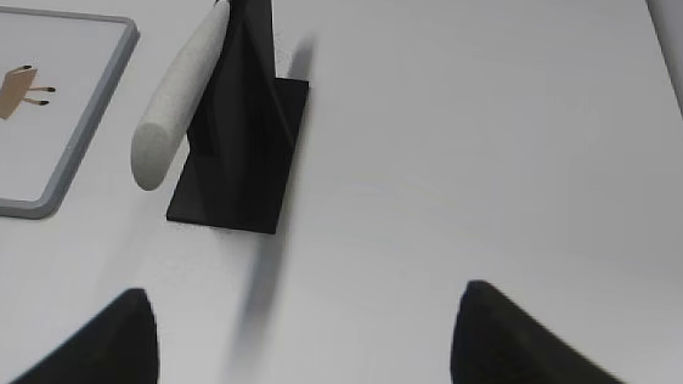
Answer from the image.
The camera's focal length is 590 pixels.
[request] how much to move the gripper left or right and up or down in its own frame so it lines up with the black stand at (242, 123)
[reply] Left 3.9 cm, then down 3.9 cm.
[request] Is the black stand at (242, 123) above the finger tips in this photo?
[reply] Yes.
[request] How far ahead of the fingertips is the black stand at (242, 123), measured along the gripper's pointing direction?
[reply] 28.8 cm.
